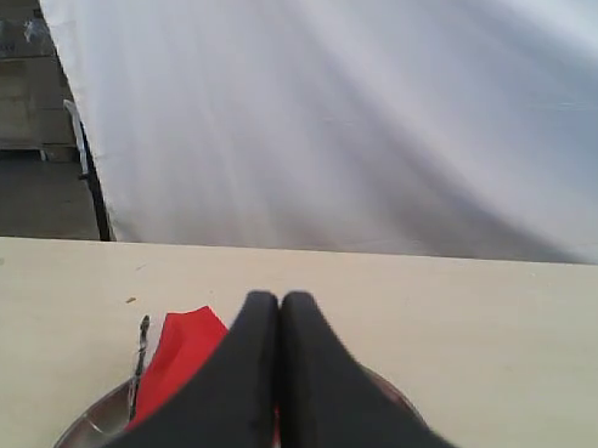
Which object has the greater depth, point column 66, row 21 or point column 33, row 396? Point column 66, row 21, by depth.
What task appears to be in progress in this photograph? A gripper appears to be reaching toward a red, cloth-like item on a round metallic dish.
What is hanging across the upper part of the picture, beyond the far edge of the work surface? A white sheet or curtain.
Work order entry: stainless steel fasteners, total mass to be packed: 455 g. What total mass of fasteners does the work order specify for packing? The work order specifies a total mass of 455 g.
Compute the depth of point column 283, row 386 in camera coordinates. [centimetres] Depth: 10.3 centimeters.
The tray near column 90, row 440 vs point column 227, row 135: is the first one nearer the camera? yes
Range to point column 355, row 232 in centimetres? Approximately 121.3 centimeters.
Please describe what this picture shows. The picture shows a dark gripper over a pale table, with a red, cloth-like item and a slender utensil-like object on a round metallic dish, and a white sheet hanging in the background.
